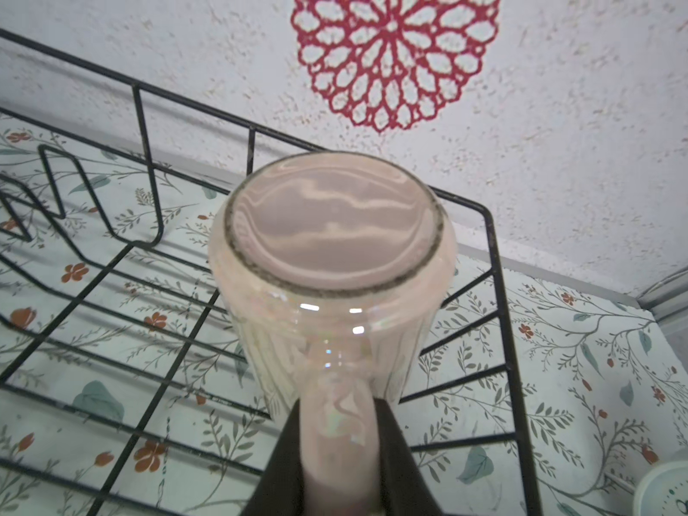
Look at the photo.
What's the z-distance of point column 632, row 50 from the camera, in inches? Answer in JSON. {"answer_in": 9.0}
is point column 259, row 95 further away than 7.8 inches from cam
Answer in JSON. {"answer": true}
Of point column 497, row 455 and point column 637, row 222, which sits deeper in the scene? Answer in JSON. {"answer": "point column 637, row 222"}
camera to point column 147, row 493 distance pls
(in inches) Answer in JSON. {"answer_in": 6.4}
